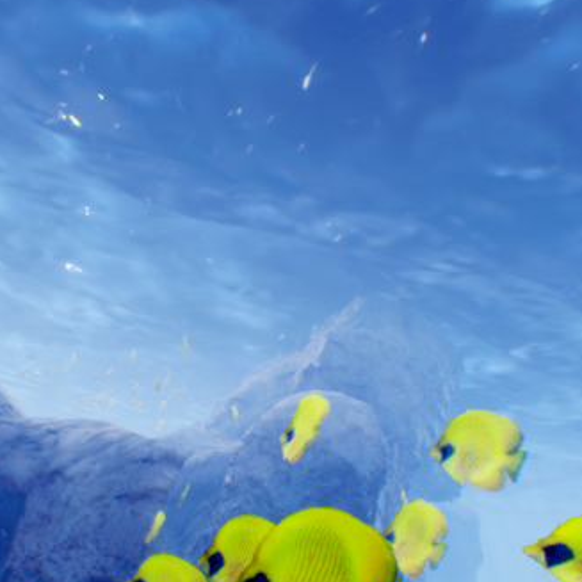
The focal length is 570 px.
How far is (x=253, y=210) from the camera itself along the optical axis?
13744mm

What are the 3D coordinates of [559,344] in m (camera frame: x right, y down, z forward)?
(7.74, 1.71, 17.67)

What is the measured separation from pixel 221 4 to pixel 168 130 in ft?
10.5

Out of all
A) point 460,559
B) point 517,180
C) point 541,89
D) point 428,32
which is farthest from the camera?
point 460,559

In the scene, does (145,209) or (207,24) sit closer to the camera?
(207,24)

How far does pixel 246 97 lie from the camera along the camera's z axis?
10.5m

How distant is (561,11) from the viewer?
8.39 metres

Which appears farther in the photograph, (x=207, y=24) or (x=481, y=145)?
(x=481, y=145)

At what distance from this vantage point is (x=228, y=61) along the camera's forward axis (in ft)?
32.3

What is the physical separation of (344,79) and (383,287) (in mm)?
7351

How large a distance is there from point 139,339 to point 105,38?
16468mm

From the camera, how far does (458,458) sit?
3.94 meters

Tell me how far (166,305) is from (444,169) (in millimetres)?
11731

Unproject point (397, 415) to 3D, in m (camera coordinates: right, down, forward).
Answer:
(2.49, 3.04, 13.71)

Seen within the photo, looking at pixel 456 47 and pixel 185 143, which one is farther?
pixel 185 143

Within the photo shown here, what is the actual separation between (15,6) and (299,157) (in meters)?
5.50

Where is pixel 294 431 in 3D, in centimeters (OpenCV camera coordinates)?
(2, 105, 412)

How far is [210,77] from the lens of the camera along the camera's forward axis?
401 inches

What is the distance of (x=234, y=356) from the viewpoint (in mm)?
24454

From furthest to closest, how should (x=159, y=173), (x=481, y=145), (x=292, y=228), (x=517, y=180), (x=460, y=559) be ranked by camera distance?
1. (x=460, y=559)
2. (x=292, y=228)
3. (x=159, y=173)
4. (x=517, y=180)
5. (x=481, y=145)

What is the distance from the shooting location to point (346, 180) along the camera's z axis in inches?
480

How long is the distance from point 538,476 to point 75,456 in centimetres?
3562

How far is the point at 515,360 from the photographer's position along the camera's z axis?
1937 cm
